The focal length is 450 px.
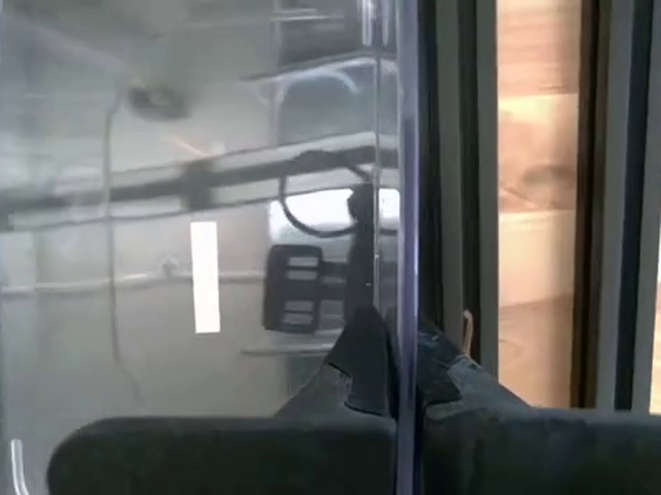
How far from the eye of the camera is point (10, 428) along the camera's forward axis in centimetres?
17.8

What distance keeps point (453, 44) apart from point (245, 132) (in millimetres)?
79

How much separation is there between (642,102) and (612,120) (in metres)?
0.011

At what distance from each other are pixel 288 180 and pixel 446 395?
10.7 centimetres

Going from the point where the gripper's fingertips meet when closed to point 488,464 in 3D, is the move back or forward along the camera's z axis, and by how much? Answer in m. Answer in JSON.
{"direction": "back", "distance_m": 0.062}

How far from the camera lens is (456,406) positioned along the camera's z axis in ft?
0.201

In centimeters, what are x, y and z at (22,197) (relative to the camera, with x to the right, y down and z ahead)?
(-11.5, -1.9, 16.5)

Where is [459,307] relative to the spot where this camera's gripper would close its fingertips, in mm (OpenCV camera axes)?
(39, 4, 61)

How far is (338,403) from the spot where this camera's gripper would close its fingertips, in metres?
0.049

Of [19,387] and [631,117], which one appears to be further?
[19,387]

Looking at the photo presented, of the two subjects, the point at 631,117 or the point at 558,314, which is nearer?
the point at 631,117

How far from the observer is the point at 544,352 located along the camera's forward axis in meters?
0.176

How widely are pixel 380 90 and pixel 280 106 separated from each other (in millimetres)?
35

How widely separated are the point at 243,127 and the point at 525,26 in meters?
0.107

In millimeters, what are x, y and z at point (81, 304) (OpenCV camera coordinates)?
(-94, 22, 169)

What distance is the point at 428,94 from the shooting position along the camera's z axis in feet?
0.526

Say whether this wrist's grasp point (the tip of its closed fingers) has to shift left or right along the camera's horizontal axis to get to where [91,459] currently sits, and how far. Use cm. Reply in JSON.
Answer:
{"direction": "left", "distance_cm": 3.0}

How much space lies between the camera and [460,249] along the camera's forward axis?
0.552 ft

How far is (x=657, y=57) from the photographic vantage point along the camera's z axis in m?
0.149

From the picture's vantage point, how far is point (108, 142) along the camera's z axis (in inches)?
6.32

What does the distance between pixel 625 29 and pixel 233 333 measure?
0.564 feet

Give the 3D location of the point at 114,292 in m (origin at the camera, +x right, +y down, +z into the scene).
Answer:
(-0.081, 0.017, 0.167)

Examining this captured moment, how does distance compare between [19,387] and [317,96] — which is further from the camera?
[19,387]

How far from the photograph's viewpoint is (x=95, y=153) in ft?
0.529

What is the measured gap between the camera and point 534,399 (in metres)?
0.180
